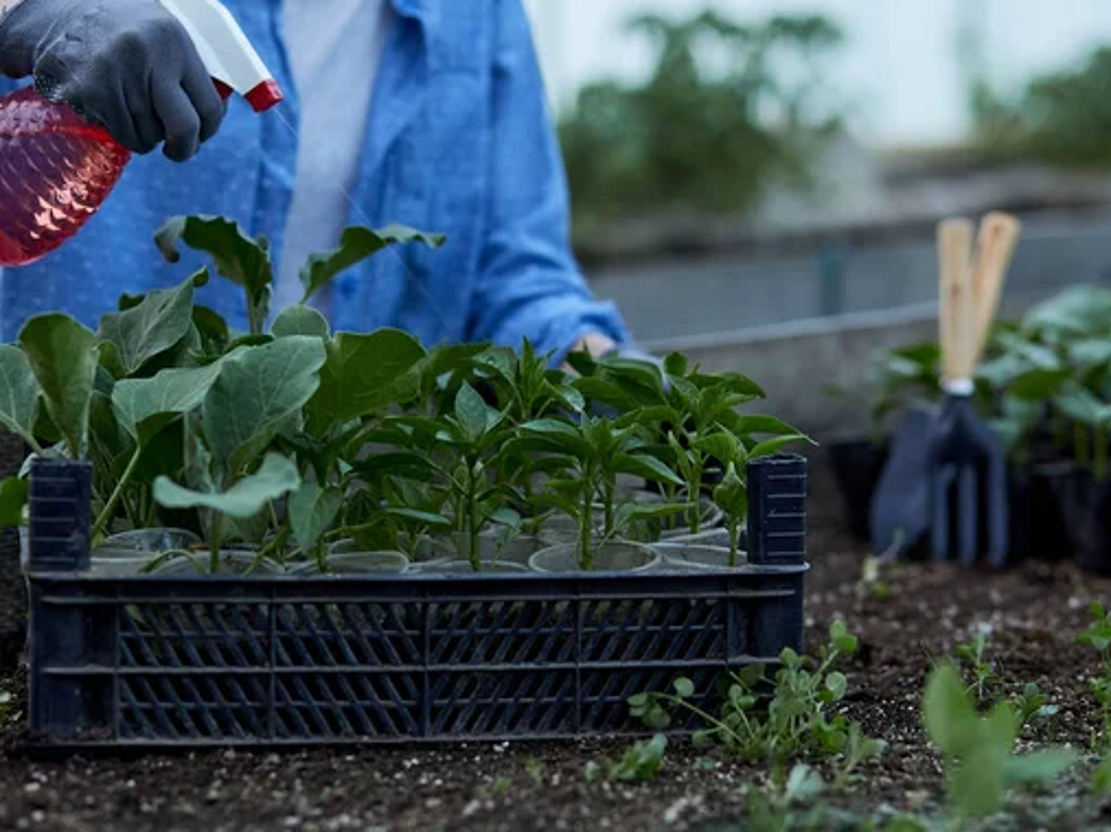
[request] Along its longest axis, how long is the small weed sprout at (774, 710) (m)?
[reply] 0.13
